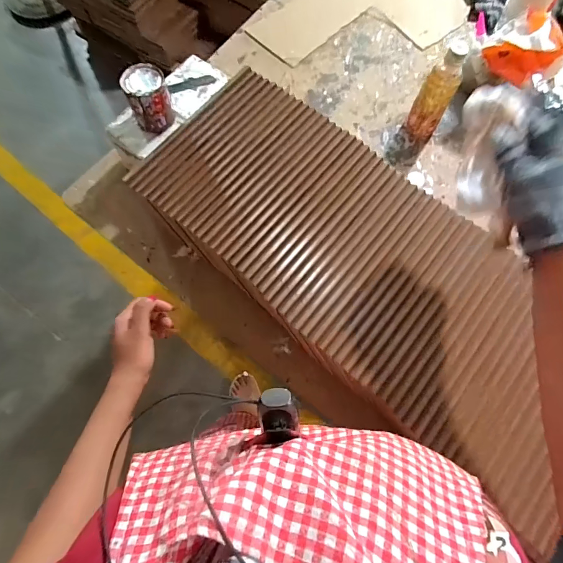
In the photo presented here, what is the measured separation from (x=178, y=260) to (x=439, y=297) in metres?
0.42

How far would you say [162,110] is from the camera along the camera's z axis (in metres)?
0.58

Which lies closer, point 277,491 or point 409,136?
point 277,491

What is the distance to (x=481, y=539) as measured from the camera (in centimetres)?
20.4

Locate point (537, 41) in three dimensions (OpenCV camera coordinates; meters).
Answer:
(0.435, -0.407, 0.618)

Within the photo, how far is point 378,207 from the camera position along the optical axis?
0.56 meters

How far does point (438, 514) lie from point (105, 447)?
13.72 inches

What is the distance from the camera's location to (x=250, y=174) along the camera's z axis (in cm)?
58.3

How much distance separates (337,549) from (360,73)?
0.85 m

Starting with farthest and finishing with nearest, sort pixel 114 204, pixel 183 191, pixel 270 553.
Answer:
pixel 114 204, pixel 183 191, pixel 270 553

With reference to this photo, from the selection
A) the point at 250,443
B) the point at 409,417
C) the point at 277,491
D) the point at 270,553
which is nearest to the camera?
the point at 270,553

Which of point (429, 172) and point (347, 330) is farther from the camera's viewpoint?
point (429, 172)

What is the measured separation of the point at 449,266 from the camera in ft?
1.71

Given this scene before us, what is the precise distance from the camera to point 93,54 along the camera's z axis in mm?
1914

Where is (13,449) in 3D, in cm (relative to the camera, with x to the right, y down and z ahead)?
(-112.0, 70.4, 152.0)

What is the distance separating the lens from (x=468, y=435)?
17.78 inches

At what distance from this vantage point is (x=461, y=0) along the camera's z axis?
2.782 feet

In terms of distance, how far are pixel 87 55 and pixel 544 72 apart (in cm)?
220.0

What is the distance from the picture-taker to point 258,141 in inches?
23.73

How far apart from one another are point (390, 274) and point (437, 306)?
0.08m

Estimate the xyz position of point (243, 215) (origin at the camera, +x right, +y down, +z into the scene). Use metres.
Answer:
(-0.059, -0.102, 0.559)

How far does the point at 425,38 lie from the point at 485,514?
92.2cm
